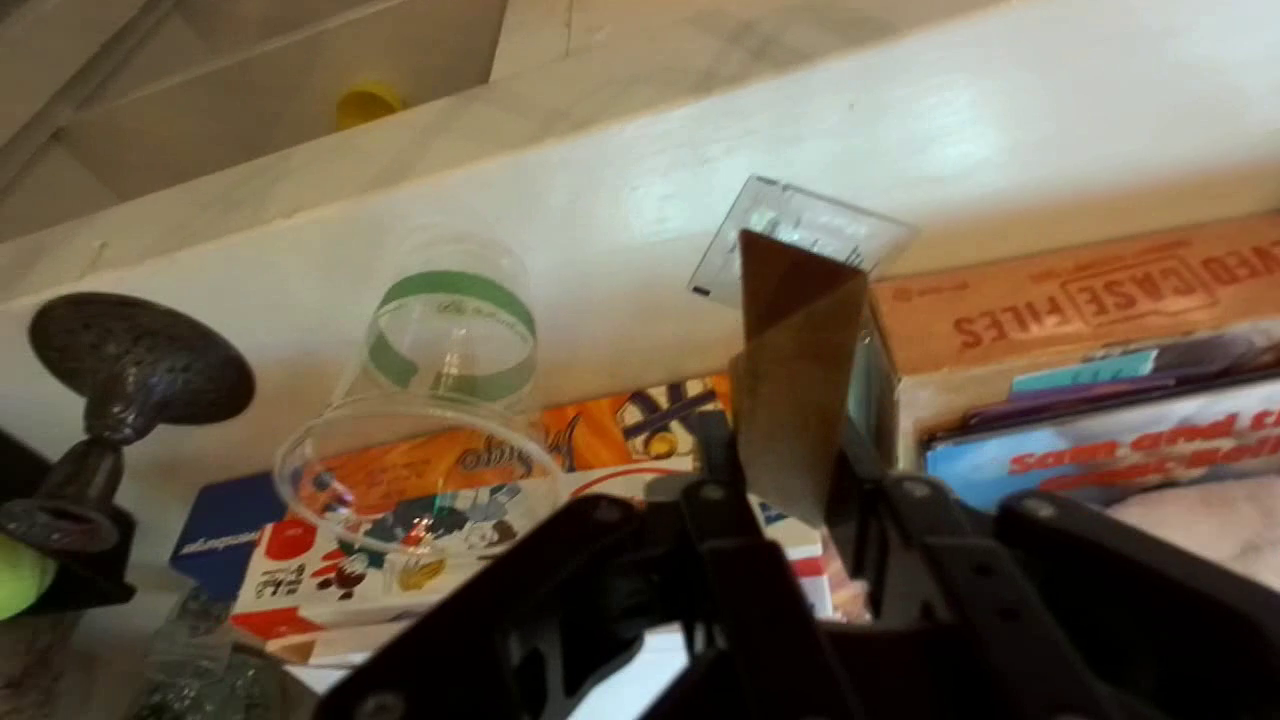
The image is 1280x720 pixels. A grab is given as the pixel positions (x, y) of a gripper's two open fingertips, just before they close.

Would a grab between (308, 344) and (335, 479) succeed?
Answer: Yes

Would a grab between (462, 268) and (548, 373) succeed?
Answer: No

